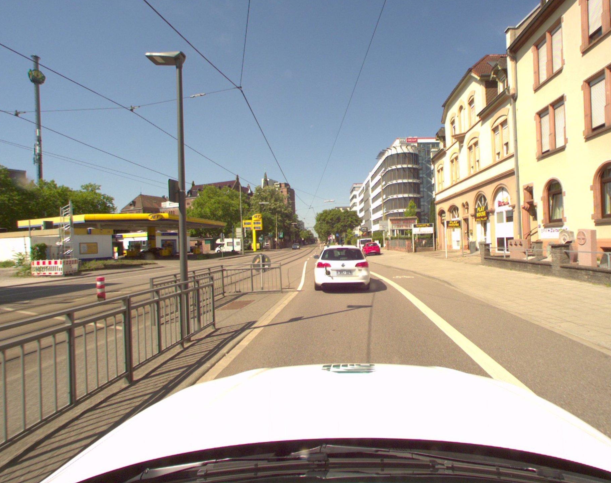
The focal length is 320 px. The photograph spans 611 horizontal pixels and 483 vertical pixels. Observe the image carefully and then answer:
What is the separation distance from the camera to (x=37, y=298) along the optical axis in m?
12.6

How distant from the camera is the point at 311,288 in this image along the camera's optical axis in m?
10.7

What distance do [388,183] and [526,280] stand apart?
61.9m

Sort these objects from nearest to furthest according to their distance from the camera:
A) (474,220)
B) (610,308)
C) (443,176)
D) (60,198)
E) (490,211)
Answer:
(610,308), (490,211), (474,220), (443,176), (60,198)

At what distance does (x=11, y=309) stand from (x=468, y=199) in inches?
986

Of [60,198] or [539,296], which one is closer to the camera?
[539,296]

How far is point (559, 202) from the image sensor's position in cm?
1315

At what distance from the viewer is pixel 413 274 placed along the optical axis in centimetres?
1397

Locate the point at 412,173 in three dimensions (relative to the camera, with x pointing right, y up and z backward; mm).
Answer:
(23114, 14259, -66914)

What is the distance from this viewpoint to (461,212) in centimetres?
2534

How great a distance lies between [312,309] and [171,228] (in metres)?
56.7

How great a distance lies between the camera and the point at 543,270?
9996 millimetres

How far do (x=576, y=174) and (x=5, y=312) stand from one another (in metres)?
20.0

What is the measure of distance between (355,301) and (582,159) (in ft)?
37.4

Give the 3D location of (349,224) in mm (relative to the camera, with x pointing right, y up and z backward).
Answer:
(10265, 3737, -71734)

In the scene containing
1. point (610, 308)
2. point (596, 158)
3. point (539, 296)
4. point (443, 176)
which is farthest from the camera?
point (443, 176)

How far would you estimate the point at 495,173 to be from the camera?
18943mm

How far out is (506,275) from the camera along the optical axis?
10.8 meters

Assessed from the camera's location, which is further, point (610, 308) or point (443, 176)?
point (443, 176)

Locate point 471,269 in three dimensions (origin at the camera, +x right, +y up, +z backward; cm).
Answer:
(736, -121, -1350)

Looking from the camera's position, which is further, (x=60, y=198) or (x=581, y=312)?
(x=60, y=198)

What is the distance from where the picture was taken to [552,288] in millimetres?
7944

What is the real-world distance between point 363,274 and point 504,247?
949 centimetres
